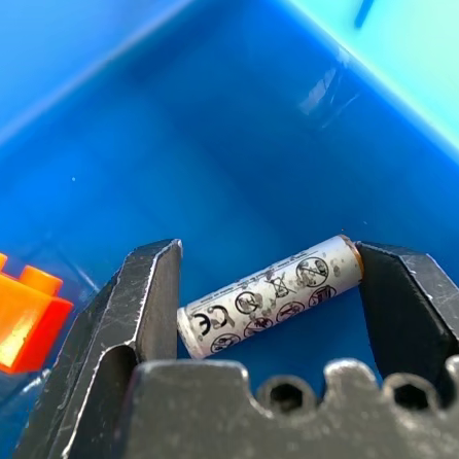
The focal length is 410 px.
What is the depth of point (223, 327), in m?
0.104
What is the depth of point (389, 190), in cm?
11.5
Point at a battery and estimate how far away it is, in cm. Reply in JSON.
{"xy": [269, 294], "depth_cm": 10.1}
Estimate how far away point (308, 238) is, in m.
0.112
